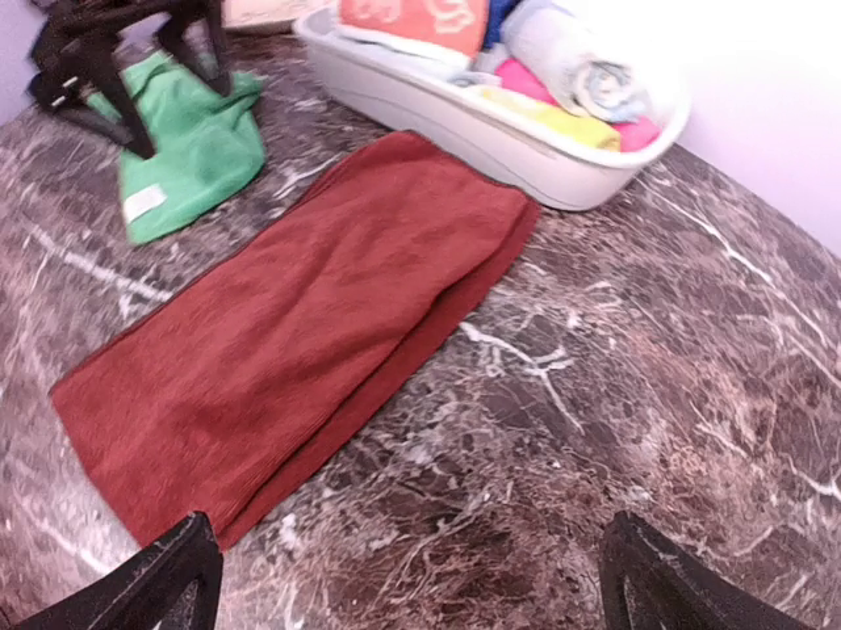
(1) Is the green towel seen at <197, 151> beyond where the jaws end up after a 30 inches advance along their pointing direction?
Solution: Nope.
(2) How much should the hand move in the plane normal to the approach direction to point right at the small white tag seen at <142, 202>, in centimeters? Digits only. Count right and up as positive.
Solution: -21.6, 3.5
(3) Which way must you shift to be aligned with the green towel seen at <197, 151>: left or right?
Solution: left
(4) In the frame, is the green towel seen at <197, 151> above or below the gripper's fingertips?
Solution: Above.
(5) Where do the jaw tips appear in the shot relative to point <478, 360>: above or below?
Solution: Below.
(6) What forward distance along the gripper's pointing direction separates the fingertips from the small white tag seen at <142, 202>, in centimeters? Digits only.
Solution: 25.9
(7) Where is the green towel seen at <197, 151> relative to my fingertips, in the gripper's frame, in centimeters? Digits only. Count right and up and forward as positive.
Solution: -18.0, 6.8, 30.0
